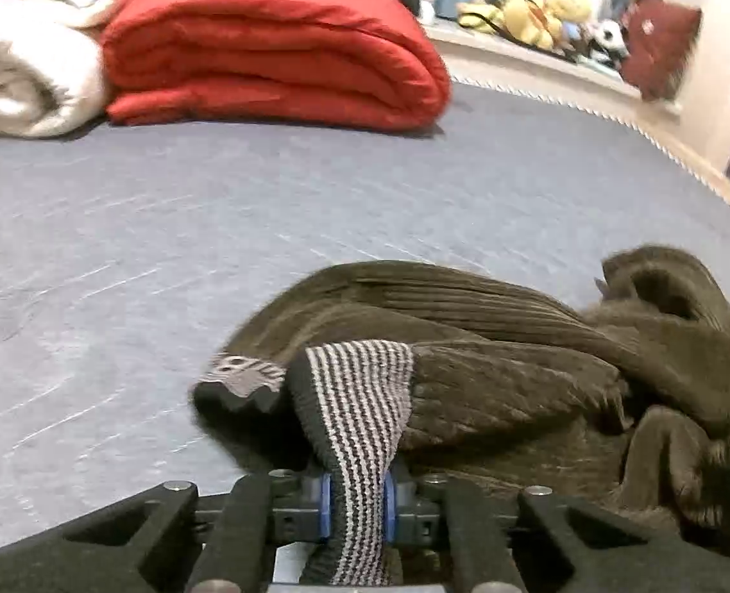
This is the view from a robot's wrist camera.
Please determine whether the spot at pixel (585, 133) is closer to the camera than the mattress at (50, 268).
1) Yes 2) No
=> 2
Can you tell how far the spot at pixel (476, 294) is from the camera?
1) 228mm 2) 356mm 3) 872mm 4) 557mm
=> 2
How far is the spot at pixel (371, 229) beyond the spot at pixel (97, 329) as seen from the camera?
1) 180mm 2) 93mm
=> 1
